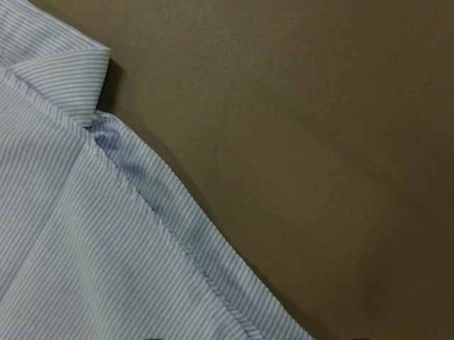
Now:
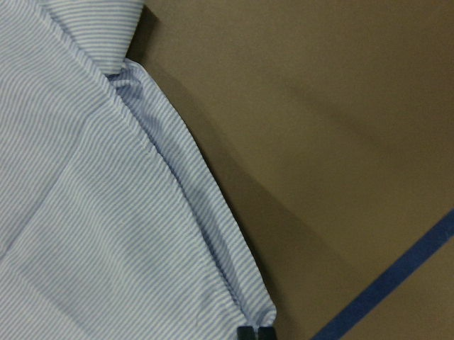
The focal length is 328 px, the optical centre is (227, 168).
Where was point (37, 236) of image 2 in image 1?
out of view
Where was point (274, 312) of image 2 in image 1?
out of view
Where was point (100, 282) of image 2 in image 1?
out of view
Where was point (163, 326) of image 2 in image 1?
out of view
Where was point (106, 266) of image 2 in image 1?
out of view
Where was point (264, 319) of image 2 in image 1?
out of view
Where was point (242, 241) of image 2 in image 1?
moved
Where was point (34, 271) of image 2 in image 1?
out of view
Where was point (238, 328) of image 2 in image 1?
out of view
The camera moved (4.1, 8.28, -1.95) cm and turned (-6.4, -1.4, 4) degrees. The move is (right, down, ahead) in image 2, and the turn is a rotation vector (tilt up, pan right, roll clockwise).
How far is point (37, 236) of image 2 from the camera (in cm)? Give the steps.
In image 1: out of view, so can't triangulate
Estimated depth ≈ 20.0 cm
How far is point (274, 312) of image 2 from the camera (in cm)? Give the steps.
In image 1: out of view, so can't triangulate
Estimated depth ≈ 15.3 cm
